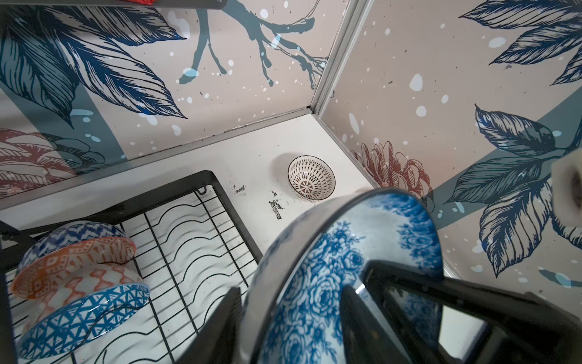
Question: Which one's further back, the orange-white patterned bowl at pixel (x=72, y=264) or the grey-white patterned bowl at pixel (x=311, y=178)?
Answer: The grey-white patterned bowl

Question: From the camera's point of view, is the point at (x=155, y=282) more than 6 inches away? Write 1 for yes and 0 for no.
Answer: 1

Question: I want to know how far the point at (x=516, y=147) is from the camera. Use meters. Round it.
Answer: Roughly 0.38 meters

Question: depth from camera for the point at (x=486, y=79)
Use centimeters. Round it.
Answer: Roughly 38 centimeters

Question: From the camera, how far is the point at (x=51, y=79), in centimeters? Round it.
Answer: Roughly 30 centimeters

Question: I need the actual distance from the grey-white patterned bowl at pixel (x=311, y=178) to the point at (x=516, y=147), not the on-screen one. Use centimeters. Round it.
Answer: Roughly 39 centimeters

